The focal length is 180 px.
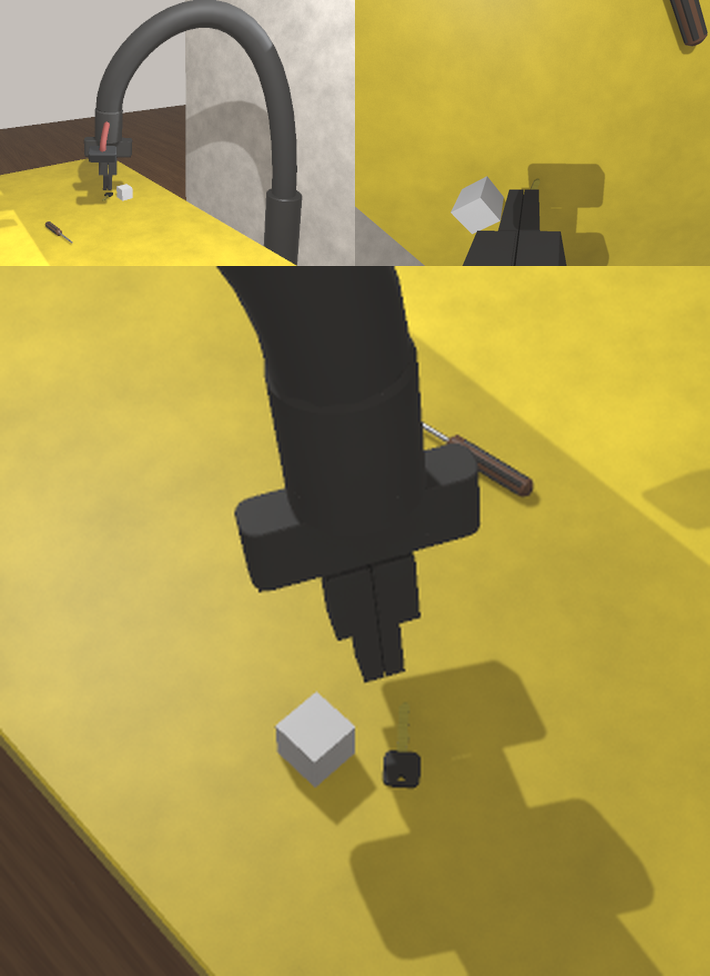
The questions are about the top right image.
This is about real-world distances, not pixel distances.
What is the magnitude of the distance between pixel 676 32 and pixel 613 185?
0.477ft

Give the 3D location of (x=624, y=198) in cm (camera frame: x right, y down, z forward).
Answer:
(10.2, 7.3, 19.4)

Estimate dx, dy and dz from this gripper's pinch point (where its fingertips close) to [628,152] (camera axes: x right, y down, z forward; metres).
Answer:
(0.100, -0.034, 0.034)

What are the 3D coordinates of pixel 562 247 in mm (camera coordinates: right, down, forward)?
(14, 55, 84)

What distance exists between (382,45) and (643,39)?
0.196 m

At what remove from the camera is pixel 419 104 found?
0.477 feet

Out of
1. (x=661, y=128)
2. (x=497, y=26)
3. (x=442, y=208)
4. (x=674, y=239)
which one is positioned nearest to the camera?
(x=497, y=26)

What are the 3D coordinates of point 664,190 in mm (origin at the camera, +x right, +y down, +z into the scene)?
(144, 63, 192)

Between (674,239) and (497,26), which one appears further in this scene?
(674,239)

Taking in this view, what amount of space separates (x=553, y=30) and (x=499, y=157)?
0.116 metres

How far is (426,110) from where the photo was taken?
147mm

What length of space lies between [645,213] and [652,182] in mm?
42

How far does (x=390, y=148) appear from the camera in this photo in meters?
0.158

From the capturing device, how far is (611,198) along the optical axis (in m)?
0.192

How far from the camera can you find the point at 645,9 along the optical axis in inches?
5.08

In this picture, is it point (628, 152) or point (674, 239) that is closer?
point (628, 152)

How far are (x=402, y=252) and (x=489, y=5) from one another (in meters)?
0.699

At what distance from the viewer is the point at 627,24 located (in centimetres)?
13.2

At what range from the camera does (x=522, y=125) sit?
15.6cm

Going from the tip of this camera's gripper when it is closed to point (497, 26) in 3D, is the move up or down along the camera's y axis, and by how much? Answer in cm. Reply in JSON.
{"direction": "up", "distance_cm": 13.0}

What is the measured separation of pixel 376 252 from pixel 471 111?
1.931ft

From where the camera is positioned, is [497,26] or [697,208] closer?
[497,26]

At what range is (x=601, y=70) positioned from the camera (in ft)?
0.470

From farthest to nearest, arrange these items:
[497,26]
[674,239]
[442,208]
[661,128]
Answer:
[674,239], [442,208], [661,128], [497,26]

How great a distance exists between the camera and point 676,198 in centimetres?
19.8

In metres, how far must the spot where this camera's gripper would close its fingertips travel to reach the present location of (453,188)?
0.082

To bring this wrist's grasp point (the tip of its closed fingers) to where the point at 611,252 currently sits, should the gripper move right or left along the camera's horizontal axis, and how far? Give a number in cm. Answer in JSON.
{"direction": "right", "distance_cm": 10.6}
